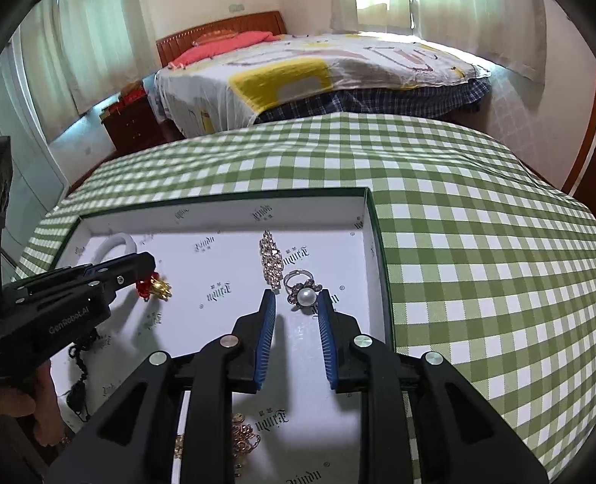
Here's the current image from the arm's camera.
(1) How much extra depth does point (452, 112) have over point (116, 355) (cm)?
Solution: 68.0 cm
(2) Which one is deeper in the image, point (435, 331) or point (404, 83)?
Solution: point (404, 83)
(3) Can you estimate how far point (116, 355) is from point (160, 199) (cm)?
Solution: 18.3 cm
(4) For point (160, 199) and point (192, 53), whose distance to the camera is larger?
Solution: point (192, 53)
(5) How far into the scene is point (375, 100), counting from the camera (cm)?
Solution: 52.1 cm
